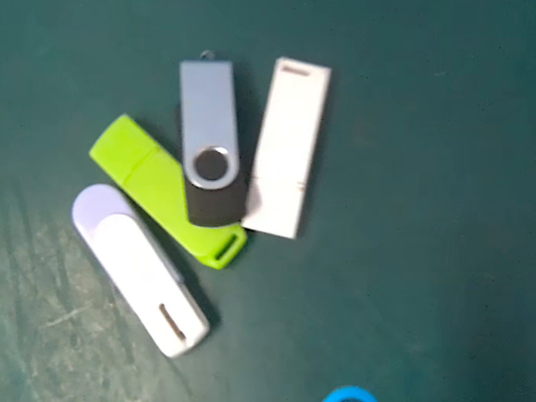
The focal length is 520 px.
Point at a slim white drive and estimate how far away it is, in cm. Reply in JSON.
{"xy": [301, 83], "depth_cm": 17.7}
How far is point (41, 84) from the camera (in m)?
0.181
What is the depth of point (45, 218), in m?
0.178
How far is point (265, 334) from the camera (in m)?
0.176
